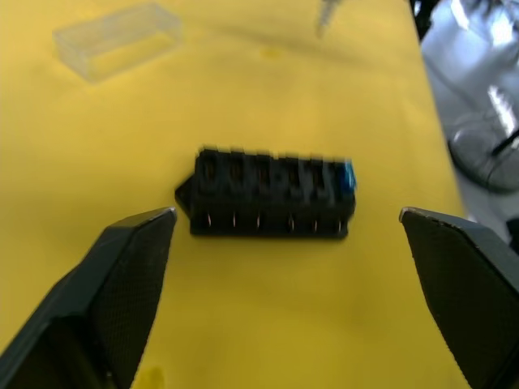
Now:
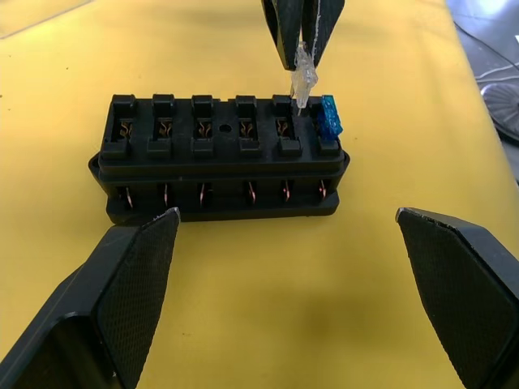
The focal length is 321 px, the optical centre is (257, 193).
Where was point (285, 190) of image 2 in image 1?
[314, 222]
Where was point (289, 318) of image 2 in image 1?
[314, 313]
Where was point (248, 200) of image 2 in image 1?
[288, 228]
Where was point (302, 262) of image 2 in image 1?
[322, 275]
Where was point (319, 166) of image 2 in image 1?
[340, 209]
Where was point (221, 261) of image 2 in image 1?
[266, 270]
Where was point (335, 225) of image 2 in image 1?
[345, 250]
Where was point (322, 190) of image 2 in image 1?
[339, 225]
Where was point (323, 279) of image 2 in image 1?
[337, 288]
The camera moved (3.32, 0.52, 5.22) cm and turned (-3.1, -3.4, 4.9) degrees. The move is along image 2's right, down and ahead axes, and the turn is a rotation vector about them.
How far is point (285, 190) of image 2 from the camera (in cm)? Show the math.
In image 1: (314, 222)
Lens distortion: small
With the camera's turn undone = (314, 222) rotated by (3.1, 3.4, -4.9) degrees = (335, 199)
Parallax in x = 335 − 285 = 50 px
Pixels from centre = 335 − 257 = 78 px
Depth = (focal length × move right − pixels from centre × move ahead) / parallax = (321 × 3.32 − 78 × 5.22) / 50 = (1065.72 − 407.16) / 50 = 658.56 / 50 = 13.2 cm
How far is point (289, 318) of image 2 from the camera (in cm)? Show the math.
In image 1: (314, 313)
Lens distortion: small
With the camera's turn undone = (314, 313) rotated by (3.1, 3.4, -4.9) degrees = (342, 289)
Parallax in x = 342 − 289 = 53 px
Pixels from centre = 342 − 257 = 85 px
Depth = (focal length × move right − pixels from centre × move ahead) / parallax = (321 × 3.32 − 85 × 5.22) / 53 = (1065.72 − 443.7) / 53 = 622.02 / 53 = 11.7 cm
